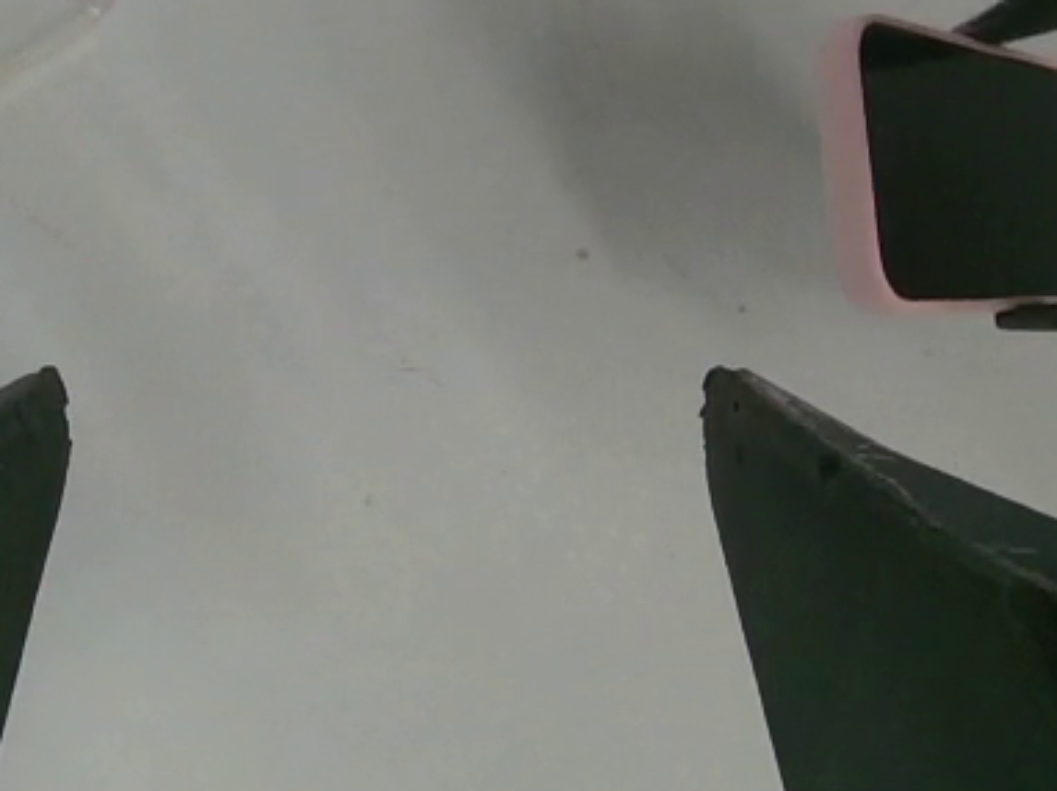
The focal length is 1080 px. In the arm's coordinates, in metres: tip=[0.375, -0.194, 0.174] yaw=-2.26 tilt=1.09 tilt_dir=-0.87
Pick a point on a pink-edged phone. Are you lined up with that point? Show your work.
Pink-edged phone: pixel (969, 153)
Where the gripper would land if lowered straight down: (206, 428)
Gap right in the picture ≈ 0.187 m
Gap up in the picture ≈ 0.071 m
Picture right, in the arm's axes = (cos(yaw), sin(yaw)) = (cos(-2.26), sin(-2.26)) = (-0.636, -0.772)
Picture up, in the arm's axes = (-sin(yaw), cos(yaw)) = (0.772, -0.636)
Move = gap right × picture right + gap up × picture up = 0.187 × (-0.636, -0.772) + 0.071 × (0.772, -0.636) = (-0.064, -0.190) m
New position = tip + move = (0.375, -0.194) + (-0.064, -0.190) = (0.311, -0.384) m
Length of the move = √((-0.064)² + (-0.190)²) = 0.200 m
Lined up (within 0.02 m)? 0.200 ≥ 0.02, so no
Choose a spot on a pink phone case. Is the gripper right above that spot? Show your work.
Pink phone case: pixel (839, 76)
Where the gripper would land if lowered straight down: (206, 428)
Gap right in the picture ≈ 0.137 m
Gap up in the picture ≈ 0.083 m
Picture right, in the arm's axes = (cos(yaw), sin(yaw)) = (cos(-2.26), sin(-2.26)) = (-0.636, -0.772)
Picture up, in the arm's axes = (-sin(yaw), cos(yaw)) = (0.772, -0.636)
Move = gap right × picture right + gap up × picture up = 0.137 × (-0.636, -0.772) + 0.083 × (0.772, -0.636) = (-0.023, -0.159) m
New position = tip + move = (0.375, -0.194) + (-0.023, -0.159) = (0.352, -0.353) m
Length of the move = √((-0.023)² + (-0.159)²) = 0.161 m
Lined up (within 0.02 m)? 0.161 ≥ 0.02, so no
